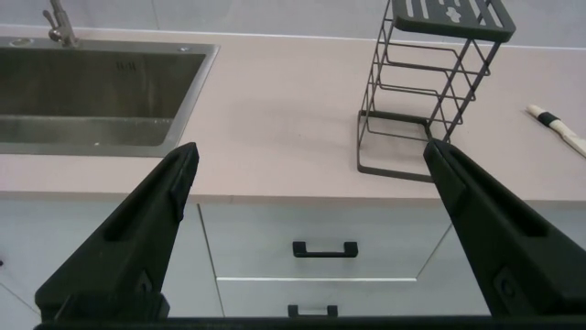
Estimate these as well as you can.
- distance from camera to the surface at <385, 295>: 0.596 m
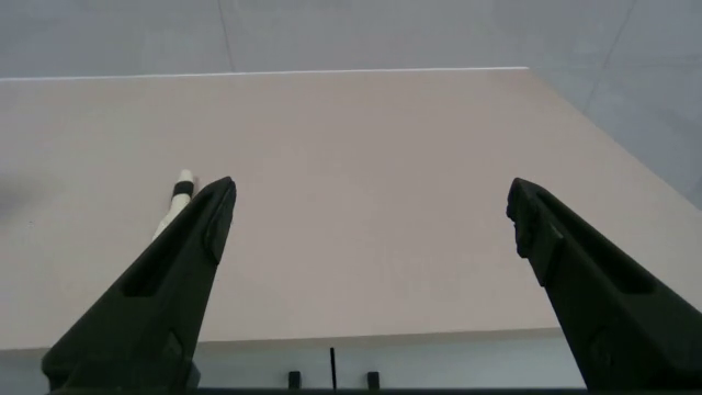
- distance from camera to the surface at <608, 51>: 0.742 m
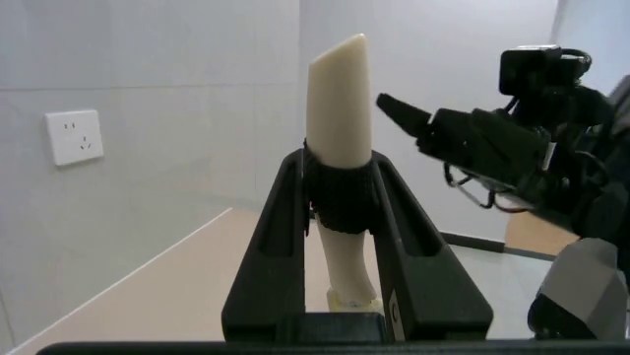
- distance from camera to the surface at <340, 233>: 0.110 m
